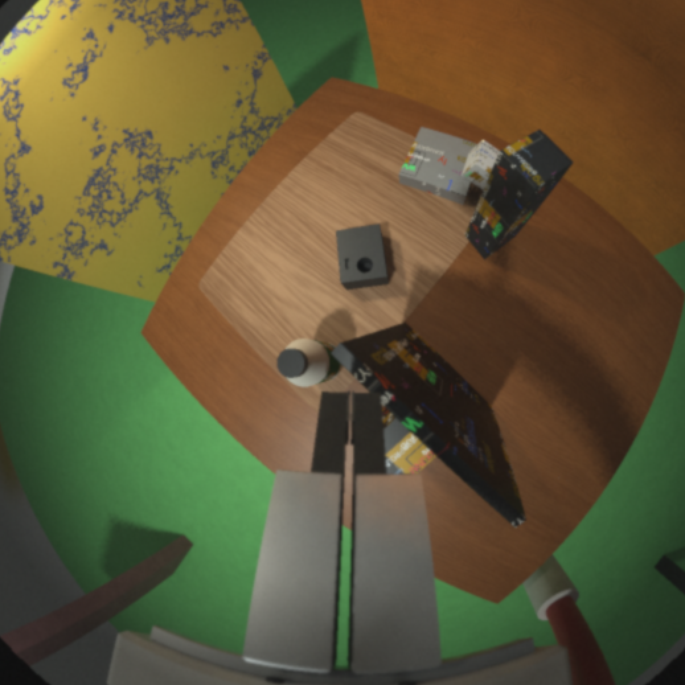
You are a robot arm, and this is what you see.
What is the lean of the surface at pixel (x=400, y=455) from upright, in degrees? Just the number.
90
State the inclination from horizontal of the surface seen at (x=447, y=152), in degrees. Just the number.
0
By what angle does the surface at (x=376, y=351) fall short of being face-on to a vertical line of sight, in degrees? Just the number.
77
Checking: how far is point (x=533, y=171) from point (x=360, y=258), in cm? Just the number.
23.6
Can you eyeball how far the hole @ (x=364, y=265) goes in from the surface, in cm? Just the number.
2.5
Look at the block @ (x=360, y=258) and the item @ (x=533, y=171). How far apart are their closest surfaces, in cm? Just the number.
12.0
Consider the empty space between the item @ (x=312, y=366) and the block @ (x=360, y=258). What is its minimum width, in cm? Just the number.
7.9
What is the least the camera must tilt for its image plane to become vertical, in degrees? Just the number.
77
